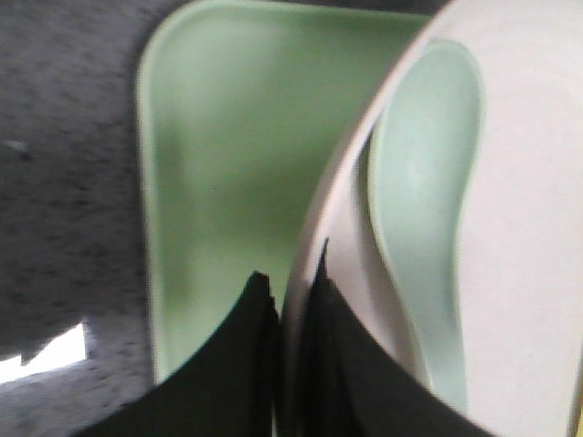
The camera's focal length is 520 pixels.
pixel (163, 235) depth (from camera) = 17.9 cm.
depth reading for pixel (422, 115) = 14.7 cm.
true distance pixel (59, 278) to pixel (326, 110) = 12.1 cm.
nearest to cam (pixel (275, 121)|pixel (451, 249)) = Pixel (451, 249).
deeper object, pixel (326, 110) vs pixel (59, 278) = Pixel (326, 110).
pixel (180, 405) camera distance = 7.0 cm.
